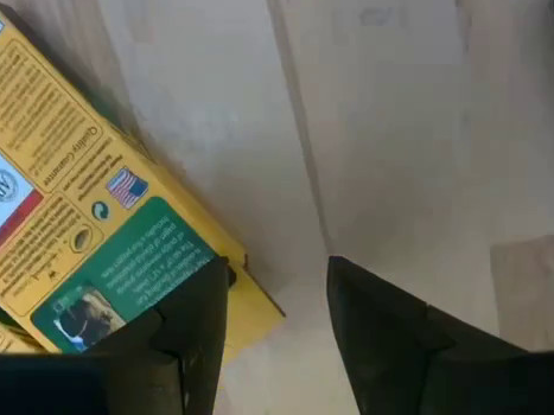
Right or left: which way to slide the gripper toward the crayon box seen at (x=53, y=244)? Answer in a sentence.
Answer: From the hand's current position, the crayon box is to the left.
